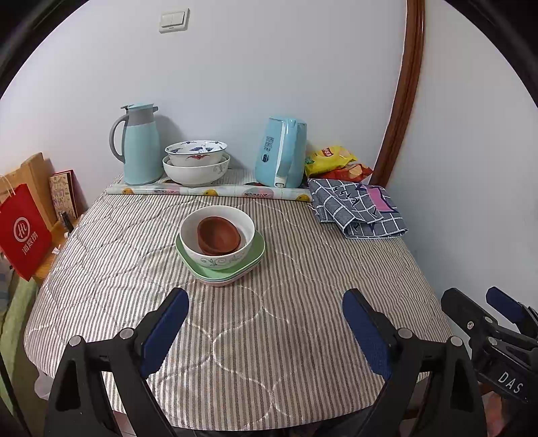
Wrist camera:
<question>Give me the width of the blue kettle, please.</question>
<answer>12.9 centimeters</answer>
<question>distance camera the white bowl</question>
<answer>29.1 centimeters</answer>
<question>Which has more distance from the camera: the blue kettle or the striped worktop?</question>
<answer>the blue kettle</answer>
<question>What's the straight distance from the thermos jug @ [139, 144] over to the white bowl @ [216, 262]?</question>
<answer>43.2 centimeters</answer>
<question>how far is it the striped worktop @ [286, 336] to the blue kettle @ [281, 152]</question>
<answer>39.3 centimeters</answer>
